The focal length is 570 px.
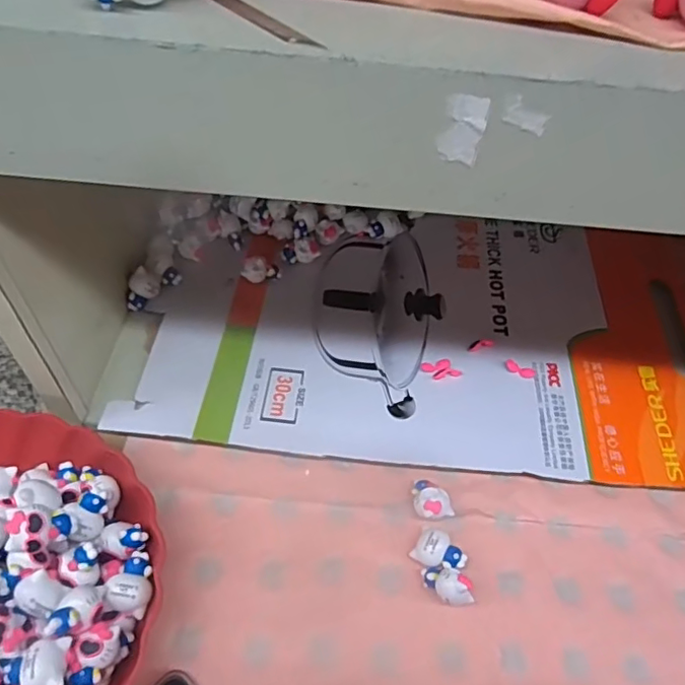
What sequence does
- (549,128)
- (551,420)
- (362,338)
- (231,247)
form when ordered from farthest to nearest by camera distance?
1. (231,247)
2. (362,338)
3. (551,420)
4. (549,128)

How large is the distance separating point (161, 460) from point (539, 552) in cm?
27.7

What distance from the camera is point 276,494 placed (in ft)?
1.31

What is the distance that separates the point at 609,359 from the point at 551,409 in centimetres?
8.3

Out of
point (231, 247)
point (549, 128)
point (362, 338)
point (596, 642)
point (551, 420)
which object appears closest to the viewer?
point (549, 128)

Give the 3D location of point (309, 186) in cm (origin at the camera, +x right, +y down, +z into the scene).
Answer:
(-1.3, -6.5, 24.8)

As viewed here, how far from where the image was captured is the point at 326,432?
0.42 m

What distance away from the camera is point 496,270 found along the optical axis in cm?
54.3

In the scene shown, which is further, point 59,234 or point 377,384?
point 377,384

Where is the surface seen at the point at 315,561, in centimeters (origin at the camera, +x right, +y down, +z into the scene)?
(-1.8, 14.8, 36.9)

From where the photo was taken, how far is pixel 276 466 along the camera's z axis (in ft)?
1.35

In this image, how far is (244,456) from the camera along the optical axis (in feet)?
1.37

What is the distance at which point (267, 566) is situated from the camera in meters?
0.37

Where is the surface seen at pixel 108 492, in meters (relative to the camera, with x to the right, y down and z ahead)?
(-0.144, 0.094, 0.348)

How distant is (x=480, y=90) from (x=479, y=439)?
0.888 ft

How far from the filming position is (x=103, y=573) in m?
0.33

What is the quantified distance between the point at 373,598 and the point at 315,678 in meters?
0.06

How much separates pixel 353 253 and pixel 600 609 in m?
0.36

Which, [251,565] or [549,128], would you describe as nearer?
[549,128]

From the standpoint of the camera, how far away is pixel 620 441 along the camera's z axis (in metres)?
0.42

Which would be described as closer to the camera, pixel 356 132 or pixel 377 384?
pixel 356 132

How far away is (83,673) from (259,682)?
0.320 feet

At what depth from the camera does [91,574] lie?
12.54 inches
